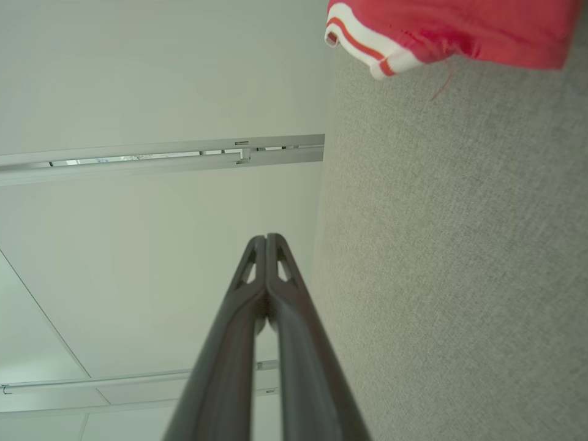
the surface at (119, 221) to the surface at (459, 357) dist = 34.3 inches
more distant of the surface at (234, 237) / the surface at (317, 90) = the surface at (234, 237)
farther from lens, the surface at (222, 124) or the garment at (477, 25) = the surface at (222, 124)
